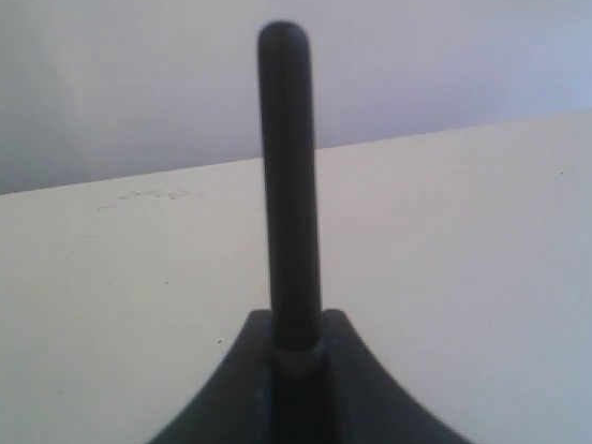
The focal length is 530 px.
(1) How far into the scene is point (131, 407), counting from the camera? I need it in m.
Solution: 0.35 m.
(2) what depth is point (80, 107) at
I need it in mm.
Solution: 546 mm.
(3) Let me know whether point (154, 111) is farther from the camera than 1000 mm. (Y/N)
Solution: N.
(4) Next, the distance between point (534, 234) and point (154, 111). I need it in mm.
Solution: 378 mm.
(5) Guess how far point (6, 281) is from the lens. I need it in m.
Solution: 0.46 m.
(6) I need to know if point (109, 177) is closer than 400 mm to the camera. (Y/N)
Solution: N.
